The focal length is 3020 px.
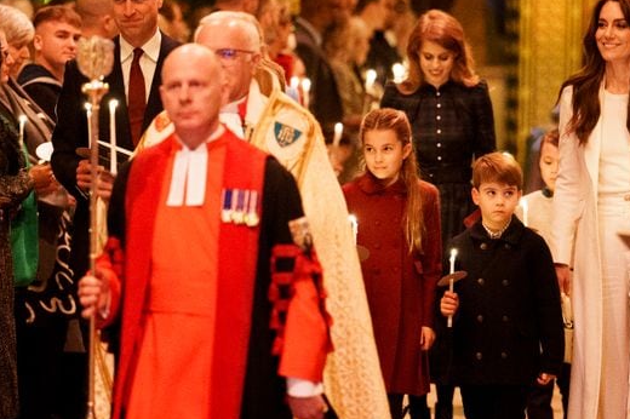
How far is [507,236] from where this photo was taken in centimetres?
1238

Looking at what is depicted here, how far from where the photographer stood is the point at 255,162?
8674 mm

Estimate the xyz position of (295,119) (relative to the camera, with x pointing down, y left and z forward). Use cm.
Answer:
(-29, 6, 960)

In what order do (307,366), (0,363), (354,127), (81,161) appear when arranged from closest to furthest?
(307,366), (81,161), (0,363), (354,127)

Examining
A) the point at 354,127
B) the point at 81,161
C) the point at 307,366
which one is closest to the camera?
the point at 307,366

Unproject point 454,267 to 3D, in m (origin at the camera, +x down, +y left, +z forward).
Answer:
(0.24, -0.58, 12.42)

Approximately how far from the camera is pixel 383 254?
12.7m

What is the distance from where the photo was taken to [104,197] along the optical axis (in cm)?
1043

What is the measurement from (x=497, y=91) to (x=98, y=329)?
19.5 metres

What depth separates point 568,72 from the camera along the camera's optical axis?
1088 inches

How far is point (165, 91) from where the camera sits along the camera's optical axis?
864 centimetres

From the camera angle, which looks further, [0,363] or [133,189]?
[0,363]

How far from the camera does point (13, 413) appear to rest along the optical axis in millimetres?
13177

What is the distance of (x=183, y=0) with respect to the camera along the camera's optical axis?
90.5 ft

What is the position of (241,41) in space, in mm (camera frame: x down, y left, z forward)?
(-531, 232, 9565)

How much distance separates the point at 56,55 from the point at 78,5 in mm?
453

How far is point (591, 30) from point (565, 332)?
1672 mm

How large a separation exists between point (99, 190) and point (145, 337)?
61.9 inches

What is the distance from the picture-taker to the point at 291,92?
48.5ft

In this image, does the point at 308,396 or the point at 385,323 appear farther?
the point at 385,323

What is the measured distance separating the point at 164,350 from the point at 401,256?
4116 mm

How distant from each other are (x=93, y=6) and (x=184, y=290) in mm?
6142
